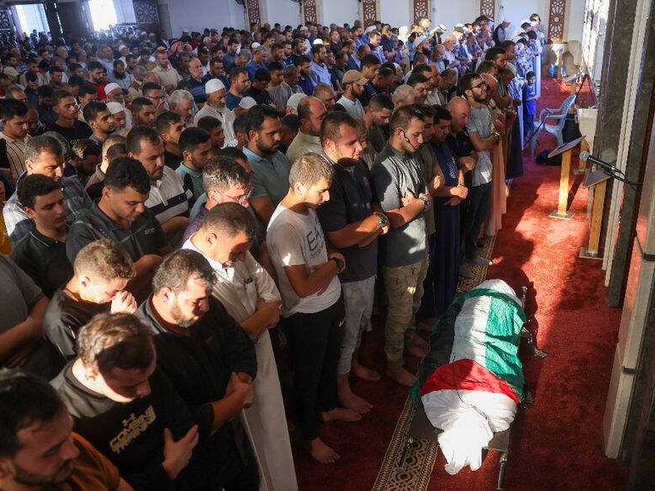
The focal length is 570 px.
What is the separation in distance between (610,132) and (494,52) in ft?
9.40

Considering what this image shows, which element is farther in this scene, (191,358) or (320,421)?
(320,421)

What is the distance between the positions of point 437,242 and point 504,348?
1.01 meters

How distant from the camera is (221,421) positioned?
2.08 metres

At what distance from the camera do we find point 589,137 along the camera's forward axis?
592cm

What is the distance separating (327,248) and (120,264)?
1299 mm

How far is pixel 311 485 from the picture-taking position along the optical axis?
301cm

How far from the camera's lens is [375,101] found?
186 inches

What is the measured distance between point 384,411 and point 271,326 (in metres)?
1.35

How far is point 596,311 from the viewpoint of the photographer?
14.7 feet

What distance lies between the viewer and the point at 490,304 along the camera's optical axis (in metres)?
3.88

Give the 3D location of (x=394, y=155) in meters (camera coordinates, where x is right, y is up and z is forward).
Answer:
(0.42, 0.56, 3.56)

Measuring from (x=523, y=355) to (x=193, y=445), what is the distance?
2768mm

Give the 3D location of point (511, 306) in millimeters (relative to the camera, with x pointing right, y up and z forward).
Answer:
(1263, -420, 3932)

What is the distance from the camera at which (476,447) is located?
2.89m

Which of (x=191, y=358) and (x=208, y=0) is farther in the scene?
(x=208, y=0)

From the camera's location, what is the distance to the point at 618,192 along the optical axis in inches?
175

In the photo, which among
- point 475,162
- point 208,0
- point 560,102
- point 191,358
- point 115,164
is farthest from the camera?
point 208,0

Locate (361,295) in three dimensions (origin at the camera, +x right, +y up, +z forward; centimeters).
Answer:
(20, -30, 336)

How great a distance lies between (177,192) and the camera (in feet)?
11.5

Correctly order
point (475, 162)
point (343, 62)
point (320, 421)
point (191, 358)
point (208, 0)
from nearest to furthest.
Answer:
point (191, 358), point (320, 421), point (475, 162), point (343, 62), point (208, 0)

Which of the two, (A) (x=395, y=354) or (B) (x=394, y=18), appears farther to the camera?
(B) (x=394, y=18)

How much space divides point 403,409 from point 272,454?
1.12 m
